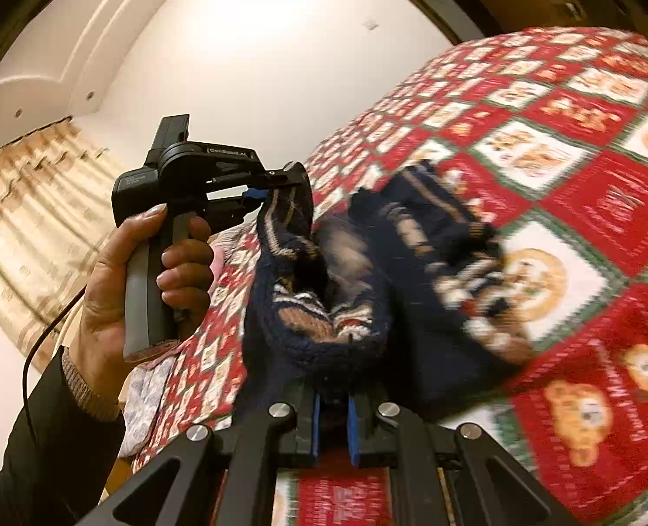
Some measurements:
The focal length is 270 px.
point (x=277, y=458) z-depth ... 57 mm
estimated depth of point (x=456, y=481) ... 44 mm
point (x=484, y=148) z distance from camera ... 245 mm
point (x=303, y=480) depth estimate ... 158 mm
